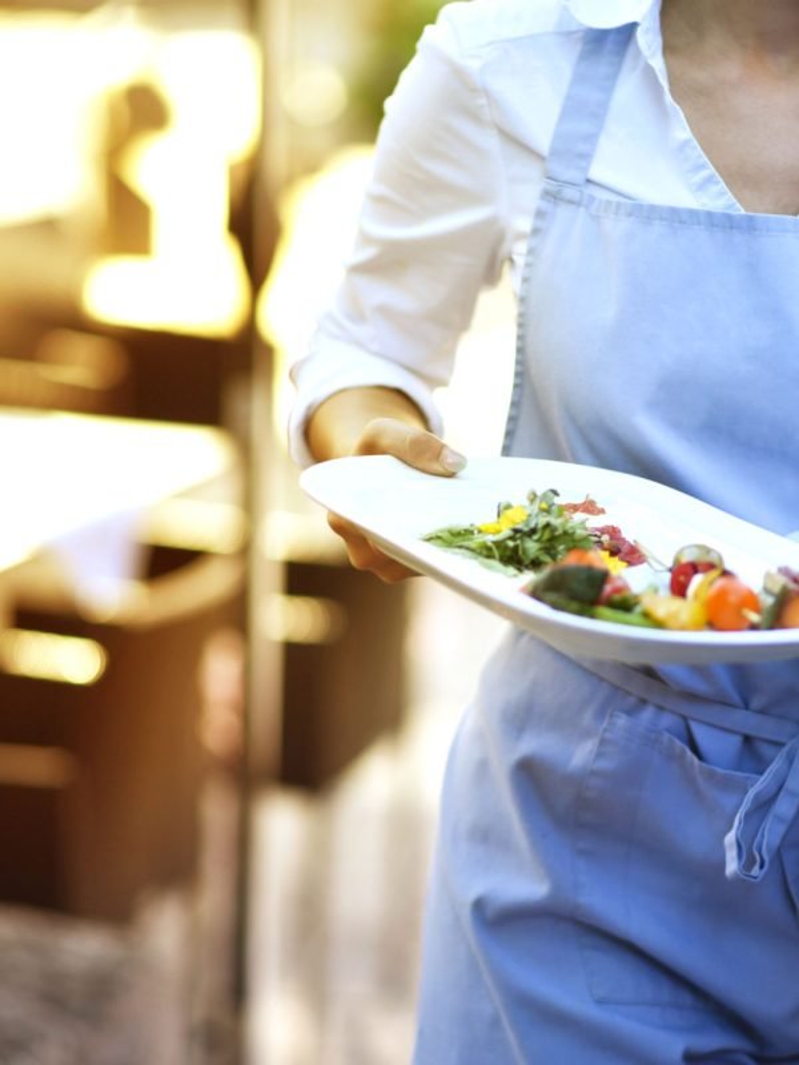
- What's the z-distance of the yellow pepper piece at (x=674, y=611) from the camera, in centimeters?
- About 175.3 cm from the camera.
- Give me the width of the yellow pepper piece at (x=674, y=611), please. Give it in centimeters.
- Best guess: 2.4 cm.
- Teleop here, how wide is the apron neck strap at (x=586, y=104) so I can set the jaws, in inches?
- 1.4 in
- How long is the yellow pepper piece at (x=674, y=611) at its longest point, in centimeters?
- Maybe 5.0 cm.
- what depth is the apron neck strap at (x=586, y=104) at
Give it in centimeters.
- Around 205.0 cm.
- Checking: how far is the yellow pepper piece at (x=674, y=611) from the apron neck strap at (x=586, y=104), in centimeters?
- I get 51.9 cm.
